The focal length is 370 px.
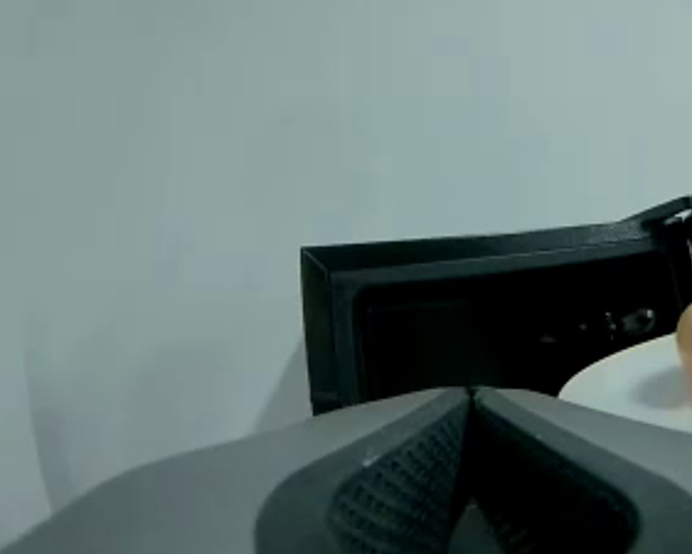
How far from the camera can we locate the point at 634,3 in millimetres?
753

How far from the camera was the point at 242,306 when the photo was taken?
745mm

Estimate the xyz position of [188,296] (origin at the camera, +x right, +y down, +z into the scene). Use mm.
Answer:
(-306, 42, 753)

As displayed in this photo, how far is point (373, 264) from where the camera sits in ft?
1.142

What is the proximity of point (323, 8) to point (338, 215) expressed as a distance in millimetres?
540

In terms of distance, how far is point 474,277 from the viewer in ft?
1.123

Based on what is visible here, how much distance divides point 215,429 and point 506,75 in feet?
3.282

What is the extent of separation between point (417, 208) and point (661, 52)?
968 mm

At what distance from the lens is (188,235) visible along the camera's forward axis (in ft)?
2.527

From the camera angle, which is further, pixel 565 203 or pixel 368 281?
pixel 565 203

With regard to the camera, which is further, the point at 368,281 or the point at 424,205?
the point at 424,205

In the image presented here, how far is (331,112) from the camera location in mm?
786

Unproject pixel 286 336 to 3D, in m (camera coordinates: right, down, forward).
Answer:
(-0.112, 0.111, 0.736)

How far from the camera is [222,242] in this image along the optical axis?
0.766 metres

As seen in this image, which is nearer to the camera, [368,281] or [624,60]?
[368,281]

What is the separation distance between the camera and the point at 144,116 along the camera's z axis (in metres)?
0.805

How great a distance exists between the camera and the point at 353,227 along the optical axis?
759 mm

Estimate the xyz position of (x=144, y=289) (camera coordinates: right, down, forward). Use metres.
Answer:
(-0.403, 0.032, 0.759)

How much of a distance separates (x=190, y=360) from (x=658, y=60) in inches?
57.46

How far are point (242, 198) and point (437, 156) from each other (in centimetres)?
41.6

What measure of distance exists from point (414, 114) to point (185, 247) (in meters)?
0.556
